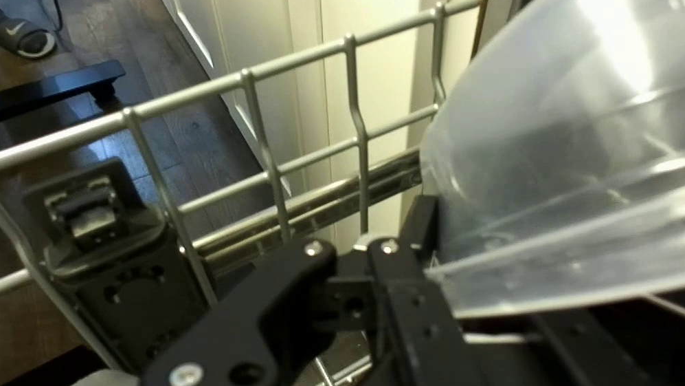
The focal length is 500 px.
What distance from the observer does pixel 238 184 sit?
20.0 centimetres

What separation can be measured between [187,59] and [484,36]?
1275mm

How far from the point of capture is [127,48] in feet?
4.79

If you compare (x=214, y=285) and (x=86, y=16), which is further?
(x=86, y=16)

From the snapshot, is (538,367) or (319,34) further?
(319,34)

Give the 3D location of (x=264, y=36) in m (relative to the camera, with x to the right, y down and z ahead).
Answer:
(-0.096, -0.194, 0.619)

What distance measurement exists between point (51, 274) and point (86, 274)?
0.036 ft

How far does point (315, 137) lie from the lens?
598 millimetres

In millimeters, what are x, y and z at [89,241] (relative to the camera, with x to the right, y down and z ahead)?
(-86, 17, 172)

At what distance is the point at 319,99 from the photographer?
0.53 m

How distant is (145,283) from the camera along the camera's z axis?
0.20m

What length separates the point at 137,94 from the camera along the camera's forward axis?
1314 millimetres

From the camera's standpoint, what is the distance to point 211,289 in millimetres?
229

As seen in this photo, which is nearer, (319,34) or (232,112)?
(319,34)

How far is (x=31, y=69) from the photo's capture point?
4.589ft

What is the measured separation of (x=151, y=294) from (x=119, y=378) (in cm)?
3.4

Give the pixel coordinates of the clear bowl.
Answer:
[593, 137]

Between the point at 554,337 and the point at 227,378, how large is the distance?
5.9cm
